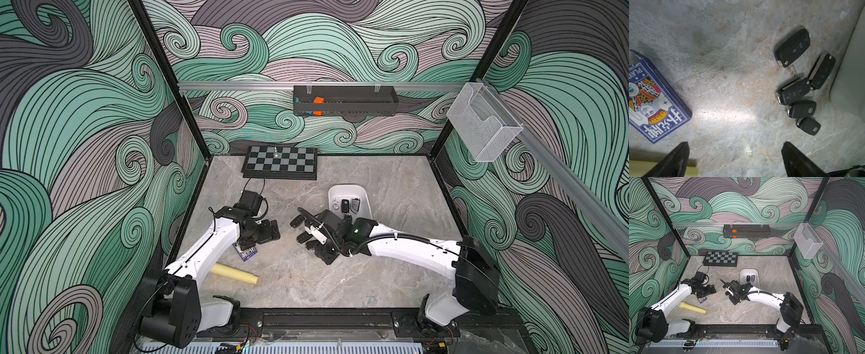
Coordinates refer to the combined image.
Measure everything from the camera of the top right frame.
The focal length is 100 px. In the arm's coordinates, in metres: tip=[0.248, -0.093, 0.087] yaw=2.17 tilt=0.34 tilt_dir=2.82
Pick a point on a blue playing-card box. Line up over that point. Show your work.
Blue playing-card box: pixel (640, 99)
Going straight down, the gripper lands at: (722, 109)
Offset right in the image ≈ -0.097 m
Offset up in the image ≈ 0.034 m
Image right, in the arm's axes = (cos(yaw), sin(yaw)) = (cos(2.17), sin(2.17)) = (-0.564, 0.826)
Image up, in the arm's axes = (-sin(yaw), cos(yaw)) = (-0.826, -0.564)
Move = offset right × image right + offset up × image up = -0.097 × (-0.564, 0.826) + 0.034 × (-0.826, -0.564) = (0.027, -0.099) m
New position = tip + move = (0.248, -0.093) + (0.027, -0.099) = (0.275, -0.192) m
Length of the move = √(0.027² + (-0.099)²) = 0.103 m
Lined up to begin with (within 0.02 m)? 0.103 ≥ 0.02, so no
